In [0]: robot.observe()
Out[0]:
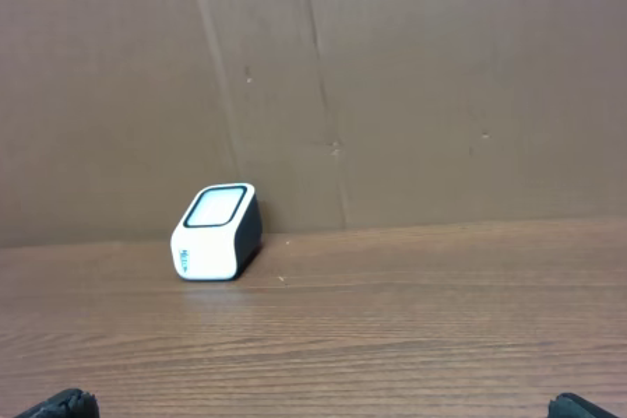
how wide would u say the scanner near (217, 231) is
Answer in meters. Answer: 0.116 m
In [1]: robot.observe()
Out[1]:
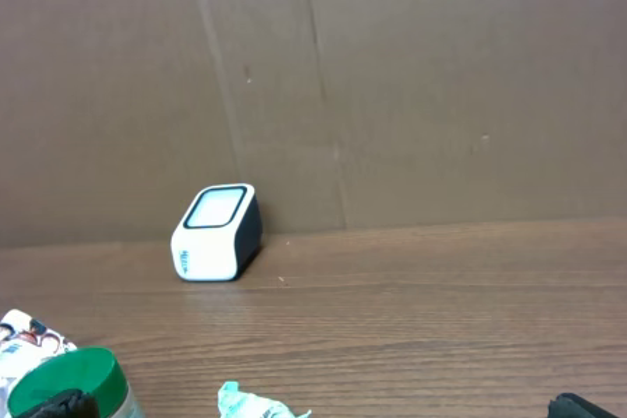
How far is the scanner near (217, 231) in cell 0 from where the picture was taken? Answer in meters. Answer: 0.557 m
